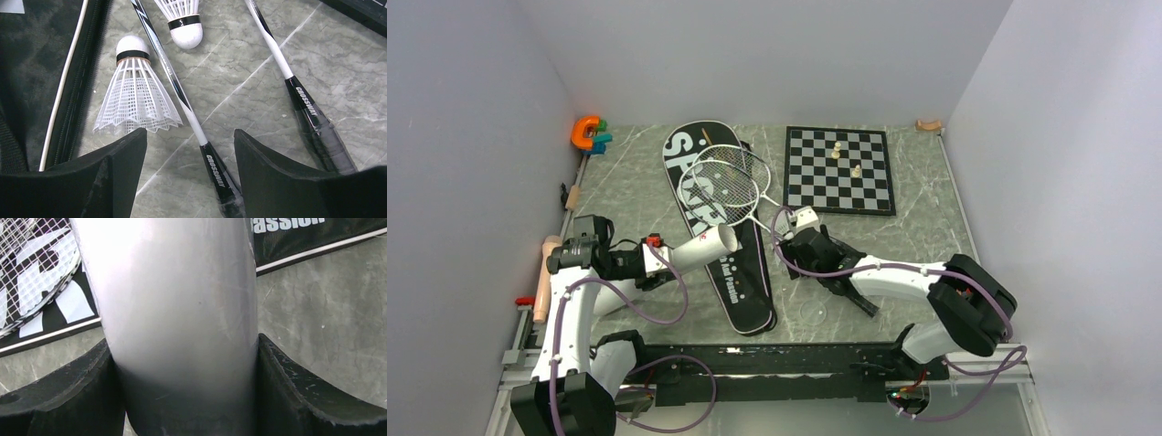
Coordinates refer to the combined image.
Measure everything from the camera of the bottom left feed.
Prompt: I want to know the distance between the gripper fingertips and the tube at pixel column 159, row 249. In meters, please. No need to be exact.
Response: Approx. 0.07 m

